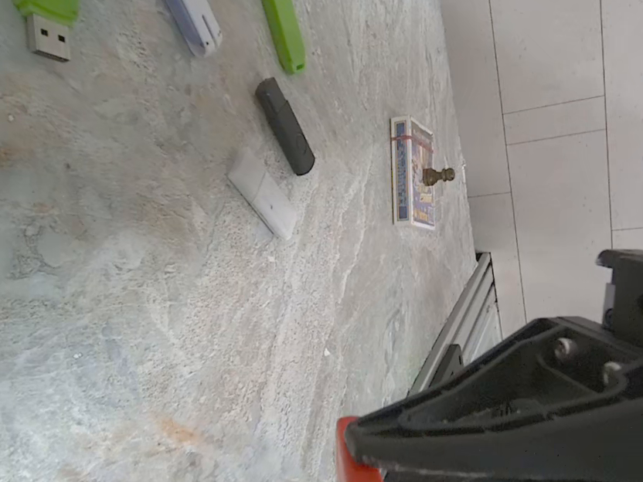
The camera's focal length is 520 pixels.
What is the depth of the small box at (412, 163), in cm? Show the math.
Actual span ≈ 8.5 cm
Opposite edges: (411, 118), (415, 226)
Apparent span = sqrt((415 - 411)^2 + (226 - 118)^2) = 108 px
Depth = focal length * actual span / apparent span = 520 * 8.5 / 108 = 40.9 cm
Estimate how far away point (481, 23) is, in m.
0.61
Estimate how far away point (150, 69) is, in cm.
21.6
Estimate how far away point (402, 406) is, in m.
0.14
